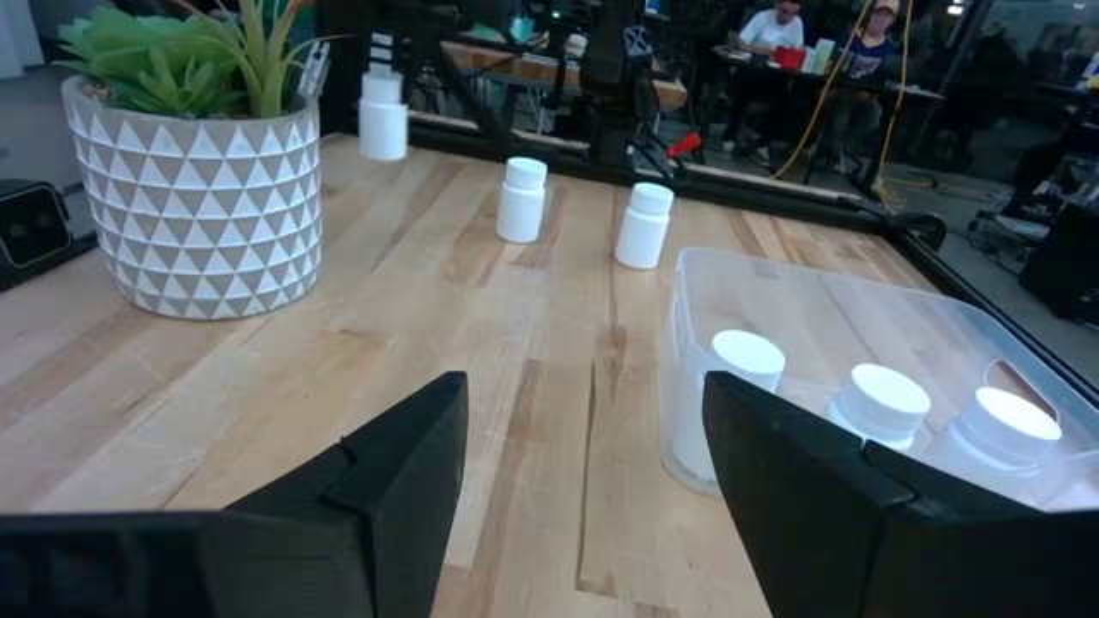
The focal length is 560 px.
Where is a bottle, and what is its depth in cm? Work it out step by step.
Position in the image: (643, 230)
Endpoints: (634, 266), (654, 184)
Span in pixels = √((654 - 634)² + (266 - 184)²) = 84 px
Actual span ≈ 7.6 cm
Distance = focal length · actual span / span in pixels = 560 · 7.6 / 84 = 50.7 cm
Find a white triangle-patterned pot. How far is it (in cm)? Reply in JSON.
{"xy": [203, 186], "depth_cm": 30.3}
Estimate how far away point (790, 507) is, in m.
0.076
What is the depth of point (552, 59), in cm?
172.0
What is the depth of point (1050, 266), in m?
2.905
